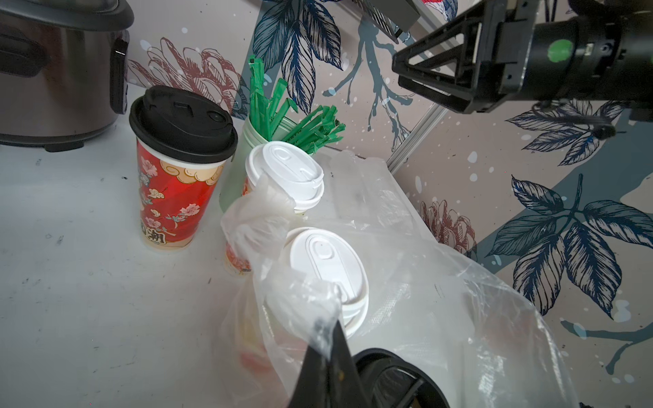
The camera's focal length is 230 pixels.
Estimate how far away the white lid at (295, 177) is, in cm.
23.8
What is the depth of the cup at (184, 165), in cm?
20.6
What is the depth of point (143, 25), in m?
0.454
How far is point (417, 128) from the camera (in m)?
0.890
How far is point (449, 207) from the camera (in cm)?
77.6
